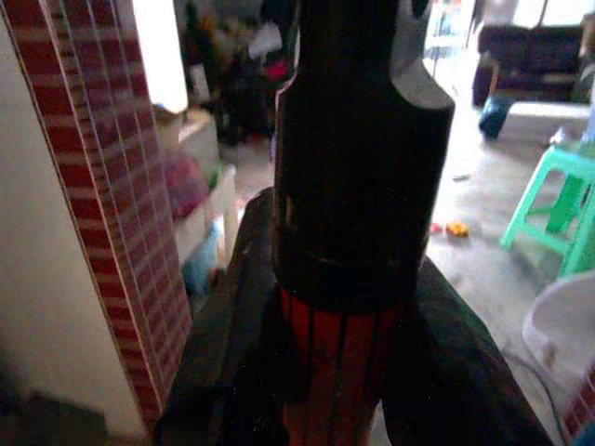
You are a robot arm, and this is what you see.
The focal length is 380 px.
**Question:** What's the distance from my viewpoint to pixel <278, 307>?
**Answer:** That's 63 millimeters.

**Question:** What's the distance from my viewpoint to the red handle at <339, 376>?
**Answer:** That's 66 millimeters.

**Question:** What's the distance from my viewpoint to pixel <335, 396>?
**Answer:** That's 69 millimeters.

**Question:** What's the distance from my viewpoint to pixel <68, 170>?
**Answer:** That's 502 millimeters.

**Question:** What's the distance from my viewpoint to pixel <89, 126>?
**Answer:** That's 482 millimeters.

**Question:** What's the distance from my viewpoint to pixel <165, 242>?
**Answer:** That's 689 millimeters.

